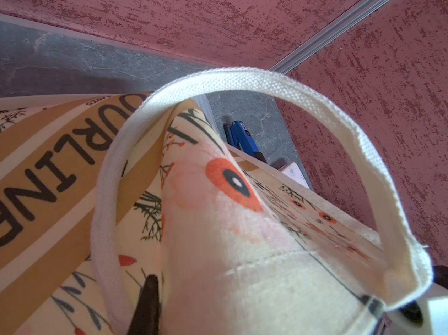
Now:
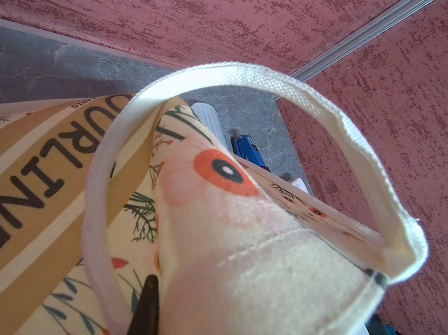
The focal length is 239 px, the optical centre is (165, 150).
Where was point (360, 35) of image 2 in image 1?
[353, 14]
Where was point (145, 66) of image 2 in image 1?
[132, 54]
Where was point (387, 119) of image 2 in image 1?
[381, 99]
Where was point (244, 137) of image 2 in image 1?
[237, 123]
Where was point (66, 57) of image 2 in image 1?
[48, 46]
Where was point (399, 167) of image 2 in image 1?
[394, 147]
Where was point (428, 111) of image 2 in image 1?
[422, 89]
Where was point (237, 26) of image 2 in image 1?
[226, 7]
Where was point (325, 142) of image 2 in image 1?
[319, 125]
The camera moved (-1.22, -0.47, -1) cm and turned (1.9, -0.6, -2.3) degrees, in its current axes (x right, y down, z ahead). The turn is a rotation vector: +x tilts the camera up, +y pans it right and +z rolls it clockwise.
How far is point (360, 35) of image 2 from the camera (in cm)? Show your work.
Same point in image 1: (353, 14)
Lens distortion: small, but non-square pixels can throw off triangulation
Depth ~ 64.6 cm
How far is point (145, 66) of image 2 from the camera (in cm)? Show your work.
Same point in image 1: (132, 54)
Lens distortion: small, but non-square pixels can throw off triangulation
Depth ~ 48.3 cm
